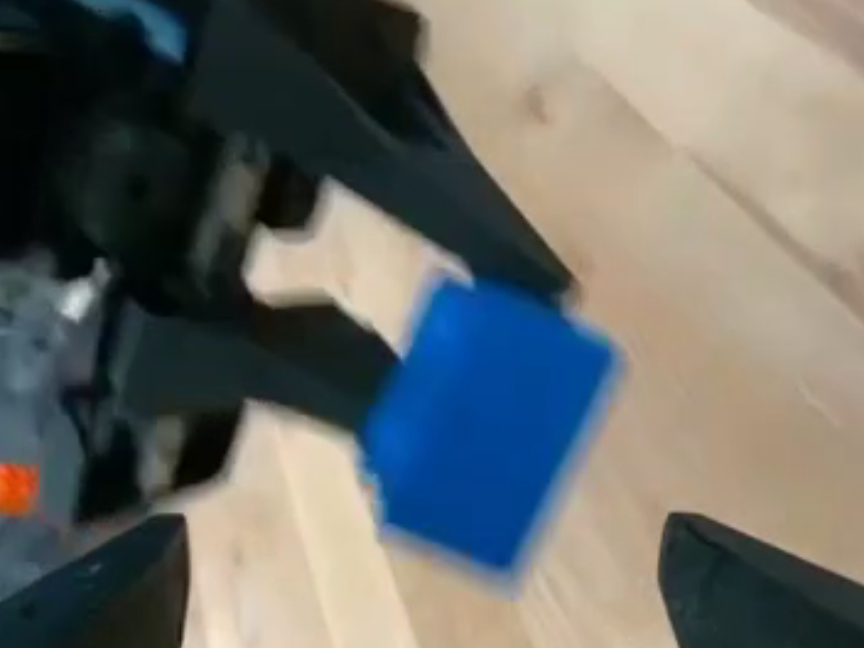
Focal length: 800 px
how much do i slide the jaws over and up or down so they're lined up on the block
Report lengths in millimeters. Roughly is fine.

Right: 9 millimeters; up: 15 millimeters

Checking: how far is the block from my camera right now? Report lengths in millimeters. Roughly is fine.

119 millimeters

